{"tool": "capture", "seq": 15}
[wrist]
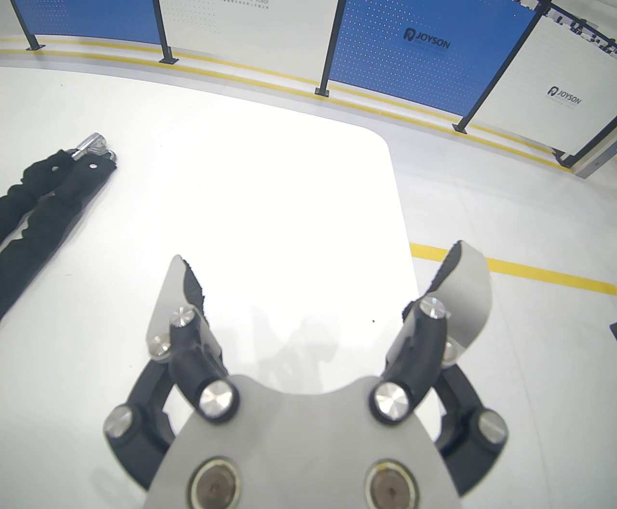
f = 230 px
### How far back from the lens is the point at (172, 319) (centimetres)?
8.2 centimeters

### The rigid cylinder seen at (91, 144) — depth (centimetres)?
26.9 centimeters

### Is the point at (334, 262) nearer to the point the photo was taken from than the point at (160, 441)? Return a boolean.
False

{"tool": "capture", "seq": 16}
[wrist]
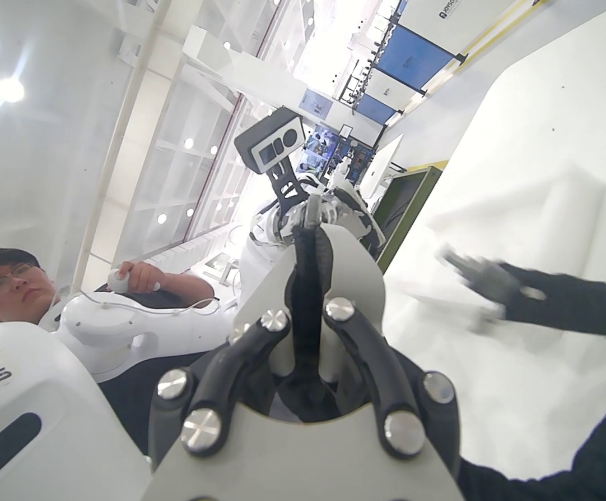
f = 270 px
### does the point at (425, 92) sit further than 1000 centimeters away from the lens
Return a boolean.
False

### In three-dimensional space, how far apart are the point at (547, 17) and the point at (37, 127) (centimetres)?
571.3 centimeters

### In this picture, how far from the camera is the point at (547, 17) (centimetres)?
189.0 centimeters

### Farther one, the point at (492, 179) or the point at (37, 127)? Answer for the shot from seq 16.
The point at (37, 127)

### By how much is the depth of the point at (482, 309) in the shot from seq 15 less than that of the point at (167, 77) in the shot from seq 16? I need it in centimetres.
441.4 centimeters

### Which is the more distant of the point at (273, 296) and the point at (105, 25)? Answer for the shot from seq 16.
The point at (105, 25)

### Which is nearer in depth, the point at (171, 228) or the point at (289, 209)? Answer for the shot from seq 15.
The point at (171, 228)

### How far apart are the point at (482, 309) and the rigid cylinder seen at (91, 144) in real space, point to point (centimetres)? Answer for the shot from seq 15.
40.7 centimeters

